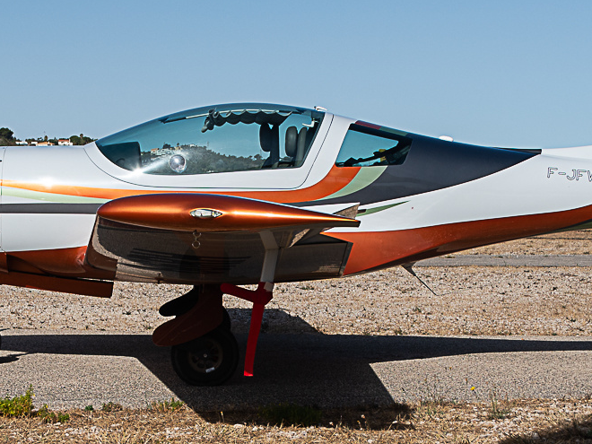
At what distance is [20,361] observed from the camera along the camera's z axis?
8649 mm

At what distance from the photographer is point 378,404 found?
691 cm

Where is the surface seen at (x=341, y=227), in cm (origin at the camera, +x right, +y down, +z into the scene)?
(44, 5, 744)

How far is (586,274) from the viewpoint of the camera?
19035 millimetres

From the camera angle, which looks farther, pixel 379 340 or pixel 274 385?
pixel 379 340

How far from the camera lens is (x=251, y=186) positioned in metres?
7.38

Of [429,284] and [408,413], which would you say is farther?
[429,284]

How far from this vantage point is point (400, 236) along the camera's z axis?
25.4ft

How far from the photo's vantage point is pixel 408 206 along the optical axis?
7.76 metres

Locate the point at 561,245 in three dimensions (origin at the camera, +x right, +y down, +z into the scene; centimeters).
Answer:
(1176, 103, 3346)

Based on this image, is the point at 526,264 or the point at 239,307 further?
the point at 526,264

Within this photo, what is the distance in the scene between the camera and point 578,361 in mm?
8655

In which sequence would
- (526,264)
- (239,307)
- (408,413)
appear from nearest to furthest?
(408,413)
(239,307)
(526,264)

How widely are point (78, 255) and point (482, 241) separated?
4097mm

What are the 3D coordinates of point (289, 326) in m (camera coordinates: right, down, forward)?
(-0.09, 1.53, 11.34)

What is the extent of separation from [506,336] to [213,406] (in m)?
5.26

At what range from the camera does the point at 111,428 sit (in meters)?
6.25

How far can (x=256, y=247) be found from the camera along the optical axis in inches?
263

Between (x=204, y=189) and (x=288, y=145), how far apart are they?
3.02ft

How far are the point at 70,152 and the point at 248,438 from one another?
3374 mm

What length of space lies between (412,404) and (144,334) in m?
4.96

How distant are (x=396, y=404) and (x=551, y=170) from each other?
3125mm

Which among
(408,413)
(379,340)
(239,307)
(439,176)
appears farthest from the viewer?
(239,307)
